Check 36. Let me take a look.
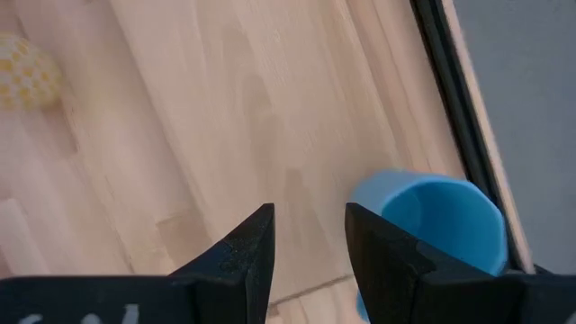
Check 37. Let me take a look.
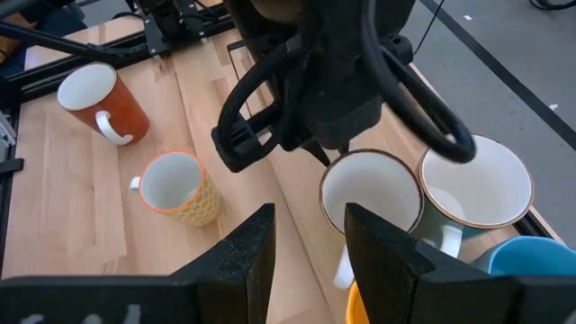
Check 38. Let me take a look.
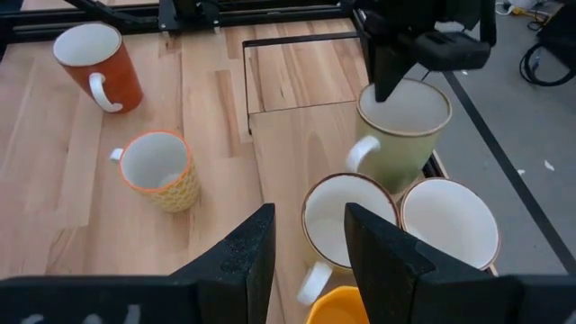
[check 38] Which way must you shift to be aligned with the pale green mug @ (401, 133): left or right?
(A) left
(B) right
B

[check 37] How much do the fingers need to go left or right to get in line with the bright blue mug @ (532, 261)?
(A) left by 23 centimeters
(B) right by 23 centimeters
B

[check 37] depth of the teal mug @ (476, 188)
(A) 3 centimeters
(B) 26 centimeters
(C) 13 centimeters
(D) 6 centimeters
B

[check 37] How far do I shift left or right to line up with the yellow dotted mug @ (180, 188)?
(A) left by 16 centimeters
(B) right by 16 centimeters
A

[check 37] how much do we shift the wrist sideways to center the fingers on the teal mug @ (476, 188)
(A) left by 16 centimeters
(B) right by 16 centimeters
B

